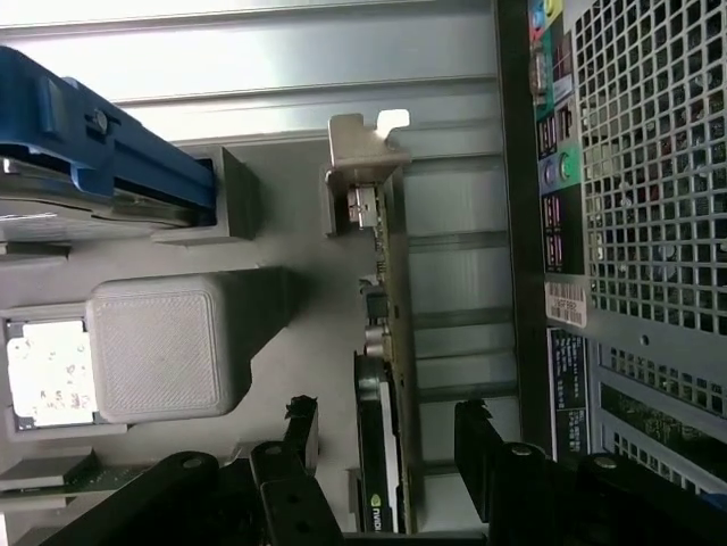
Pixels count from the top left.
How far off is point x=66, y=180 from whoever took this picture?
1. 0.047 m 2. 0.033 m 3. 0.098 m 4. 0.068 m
3. 0.098 m
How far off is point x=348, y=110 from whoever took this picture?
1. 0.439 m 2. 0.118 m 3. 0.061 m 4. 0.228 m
4. 0.228 m
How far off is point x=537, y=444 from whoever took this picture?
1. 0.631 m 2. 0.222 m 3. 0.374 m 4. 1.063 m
2. 0.222 m
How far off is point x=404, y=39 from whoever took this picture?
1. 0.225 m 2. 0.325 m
1. 0.225 m
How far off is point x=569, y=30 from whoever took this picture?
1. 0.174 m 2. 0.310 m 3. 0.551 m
1. 0.174 m
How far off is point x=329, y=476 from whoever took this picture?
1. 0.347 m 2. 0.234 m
2. 0.234 m
